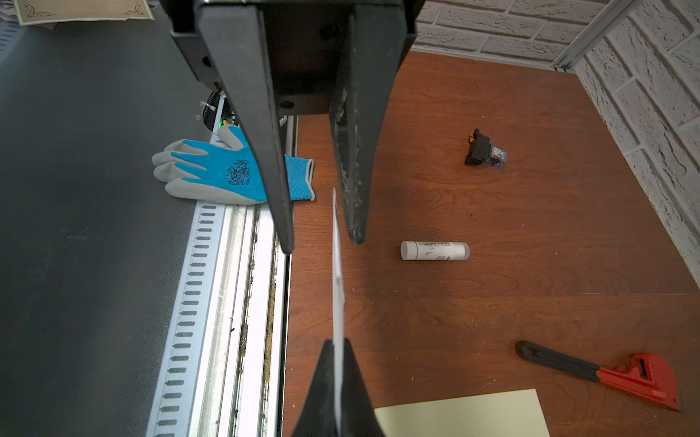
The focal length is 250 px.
Input: To push the blue glove off the farther of the photo's left and right edges, which side of it do I poke, left or right?
Output: Left
Input: Should someone behind the camera, looking the same way, grab the blue glove with their right or left hand if they want to reach across their body?
Output: Right
